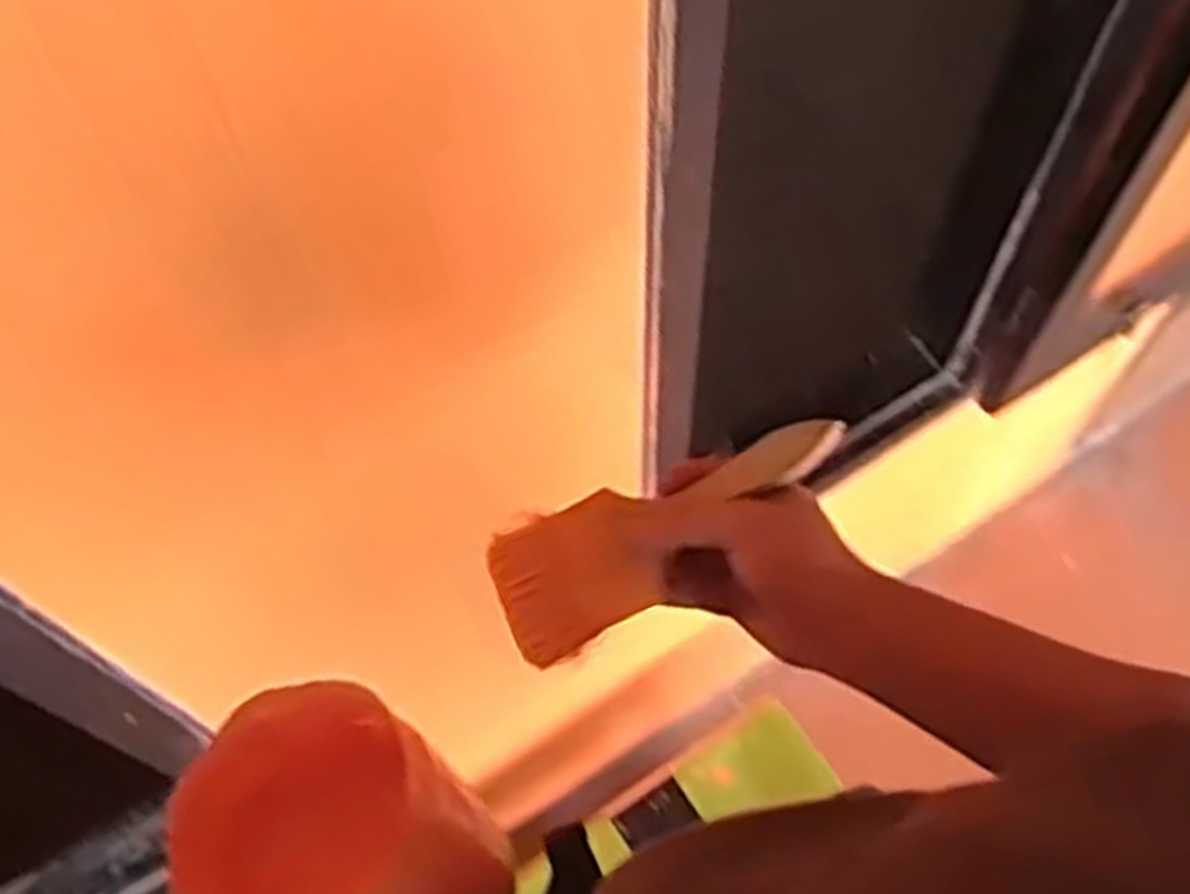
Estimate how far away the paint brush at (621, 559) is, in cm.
60.7
